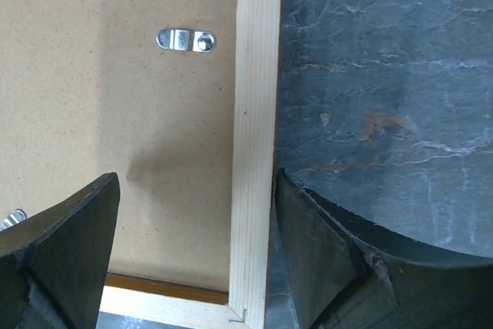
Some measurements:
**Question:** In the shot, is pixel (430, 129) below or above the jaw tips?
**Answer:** above

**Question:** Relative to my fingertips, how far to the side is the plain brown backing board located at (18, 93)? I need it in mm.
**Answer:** 83 to the left

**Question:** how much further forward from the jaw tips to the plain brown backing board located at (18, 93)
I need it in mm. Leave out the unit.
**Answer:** 43

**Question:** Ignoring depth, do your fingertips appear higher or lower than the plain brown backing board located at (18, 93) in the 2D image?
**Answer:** lower

